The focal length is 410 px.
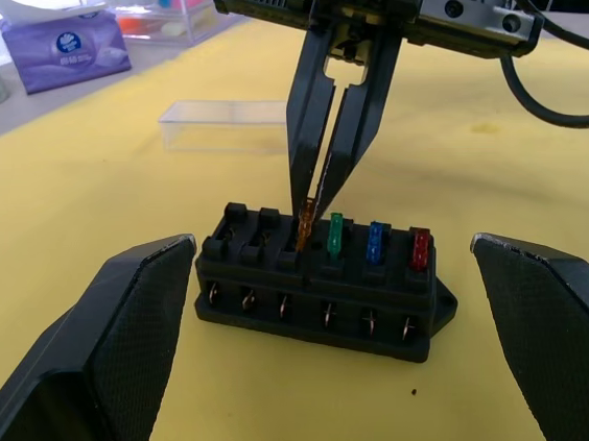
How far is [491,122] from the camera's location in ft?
1.002

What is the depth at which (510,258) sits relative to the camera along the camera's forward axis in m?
0.088

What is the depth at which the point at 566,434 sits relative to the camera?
6.8 cm

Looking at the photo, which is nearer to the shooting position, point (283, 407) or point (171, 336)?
point (171, 336)

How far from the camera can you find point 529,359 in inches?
3.12

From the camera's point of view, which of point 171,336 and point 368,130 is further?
point 368,130

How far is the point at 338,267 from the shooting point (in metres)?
0.151

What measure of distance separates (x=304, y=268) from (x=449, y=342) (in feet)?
0.210

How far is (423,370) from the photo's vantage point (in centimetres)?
15.1

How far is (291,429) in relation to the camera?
0.136m

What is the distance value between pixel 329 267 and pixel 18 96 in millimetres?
456

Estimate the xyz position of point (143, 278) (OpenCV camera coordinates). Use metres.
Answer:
(-0.027, 0.011, 0.074)

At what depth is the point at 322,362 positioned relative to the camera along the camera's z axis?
0.156 metres

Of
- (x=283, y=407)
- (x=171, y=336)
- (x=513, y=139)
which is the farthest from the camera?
(x=513, y=139)

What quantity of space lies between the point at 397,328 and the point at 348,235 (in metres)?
0.041

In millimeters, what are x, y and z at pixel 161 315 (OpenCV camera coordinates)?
(-27, 19, 82)

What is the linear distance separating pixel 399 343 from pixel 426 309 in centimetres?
1.8

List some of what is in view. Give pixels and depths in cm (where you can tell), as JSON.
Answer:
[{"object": "fuse box", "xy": [315, 283], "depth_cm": 15.4}, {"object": "clear cover", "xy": [226, 127]}]
